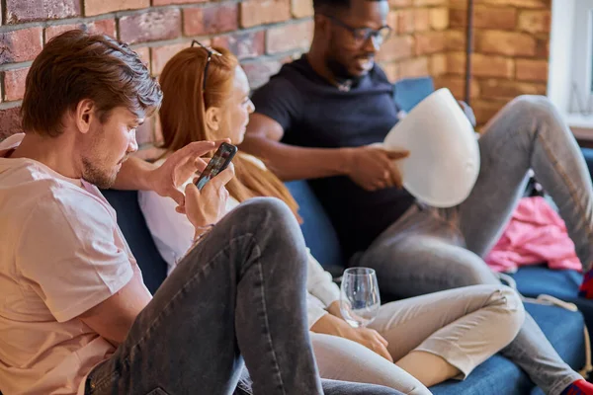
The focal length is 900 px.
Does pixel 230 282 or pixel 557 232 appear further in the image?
pixel 557 232

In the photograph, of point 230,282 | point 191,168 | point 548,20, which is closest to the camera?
point 230,282

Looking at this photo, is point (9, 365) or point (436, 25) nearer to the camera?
point (9, 365)

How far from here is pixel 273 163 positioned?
2.46 meters

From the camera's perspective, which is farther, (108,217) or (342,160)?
(342,160)

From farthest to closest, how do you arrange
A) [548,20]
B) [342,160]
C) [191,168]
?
1. [548,20]
2. [342,160]
3. [191,168]

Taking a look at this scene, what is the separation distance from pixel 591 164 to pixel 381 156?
83 centimetres

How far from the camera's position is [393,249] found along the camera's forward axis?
252cm

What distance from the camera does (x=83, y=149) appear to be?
4.99 feet

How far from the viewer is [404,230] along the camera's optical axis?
2.61 m

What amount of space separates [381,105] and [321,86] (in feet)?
0.81

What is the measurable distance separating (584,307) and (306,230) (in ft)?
2.60

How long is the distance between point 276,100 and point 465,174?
57 cm

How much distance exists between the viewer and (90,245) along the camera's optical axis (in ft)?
4.75

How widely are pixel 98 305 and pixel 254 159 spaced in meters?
0.80

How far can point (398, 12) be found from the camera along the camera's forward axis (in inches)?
136

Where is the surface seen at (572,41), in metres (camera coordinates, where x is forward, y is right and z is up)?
(3.74, 1.15, 0.65)

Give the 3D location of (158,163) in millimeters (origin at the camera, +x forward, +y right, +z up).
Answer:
(1994, -306, 76)

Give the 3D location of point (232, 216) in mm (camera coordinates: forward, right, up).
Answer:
(1420, -101, -30)

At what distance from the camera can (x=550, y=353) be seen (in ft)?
7.02

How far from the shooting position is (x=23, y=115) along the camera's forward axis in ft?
5.01

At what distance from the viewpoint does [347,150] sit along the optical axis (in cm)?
252

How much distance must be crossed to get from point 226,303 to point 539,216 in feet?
5.66
